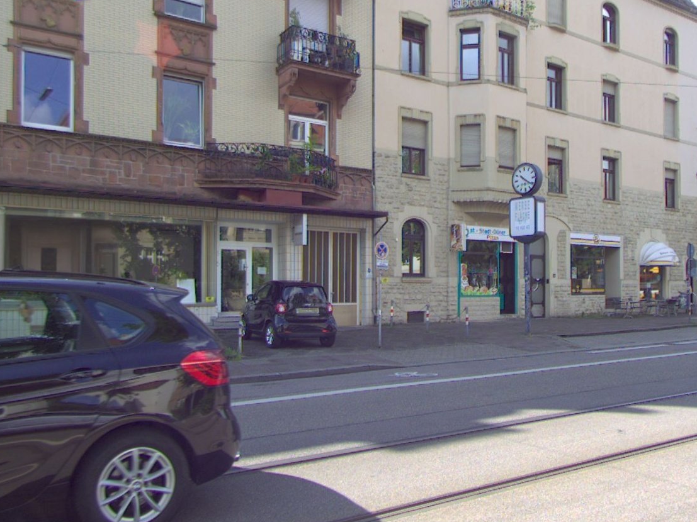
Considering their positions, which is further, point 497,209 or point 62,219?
point 497,209

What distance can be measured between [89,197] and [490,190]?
13492 mm

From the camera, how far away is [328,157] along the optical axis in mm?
20264

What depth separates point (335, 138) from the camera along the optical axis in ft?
67.0

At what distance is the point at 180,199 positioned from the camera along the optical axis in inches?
694

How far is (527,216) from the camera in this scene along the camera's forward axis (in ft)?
61.5

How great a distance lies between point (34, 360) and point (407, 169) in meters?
18.9

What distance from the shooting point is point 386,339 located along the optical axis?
1564 cm

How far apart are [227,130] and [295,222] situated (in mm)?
3285

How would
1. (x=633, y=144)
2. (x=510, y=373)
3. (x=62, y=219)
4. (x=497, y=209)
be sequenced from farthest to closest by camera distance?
(x=633, y=144), (x=497, y=209), (x=62, y=219), (x=510, y=373)

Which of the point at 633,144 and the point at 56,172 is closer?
the point at 56,172

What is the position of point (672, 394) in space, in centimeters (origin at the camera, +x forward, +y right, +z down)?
(821, 439, 173)

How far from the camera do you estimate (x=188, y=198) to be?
17326mm

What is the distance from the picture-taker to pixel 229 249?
23544 mm

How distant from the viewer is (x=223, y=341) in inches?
163

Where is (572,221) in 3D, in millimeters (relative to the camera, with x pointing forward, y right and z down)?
(26799, 9815, -1651)

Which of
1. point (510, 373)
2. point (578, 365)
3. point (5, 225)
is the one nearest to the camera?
point (510, 373)

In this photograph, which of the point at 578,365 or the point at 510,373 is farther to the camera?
the point at 578,365

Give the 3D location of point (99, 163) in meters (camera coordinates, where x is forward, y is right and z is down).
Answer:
(16.55, -6.52, -2.45)

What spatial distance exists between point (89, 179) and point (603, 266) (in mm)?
22743

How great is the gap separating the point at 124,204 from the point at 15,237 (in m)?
2.70

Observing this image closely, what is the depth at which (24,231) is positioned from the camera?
15.5 meters

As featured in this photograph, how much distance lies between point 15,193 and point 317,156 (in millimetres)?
8271
